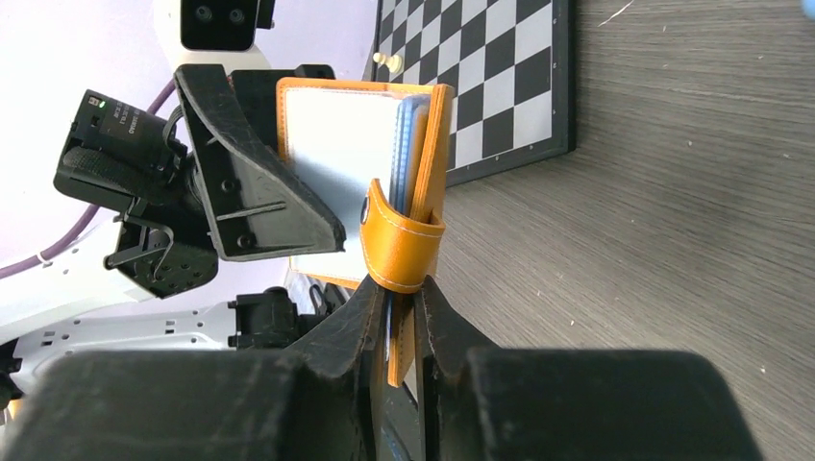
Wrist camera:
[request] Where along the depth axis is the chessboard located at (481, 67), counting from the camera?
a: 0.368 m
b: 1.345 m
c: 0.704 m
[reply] a
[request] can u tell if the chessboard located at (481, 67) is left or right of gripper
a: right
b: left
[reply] a
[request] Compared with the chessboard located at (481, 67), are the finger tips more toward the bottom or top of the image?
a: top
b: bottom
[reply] b
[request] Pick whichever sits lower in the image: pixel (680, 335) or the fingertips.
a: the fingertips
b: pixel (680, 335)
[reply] b
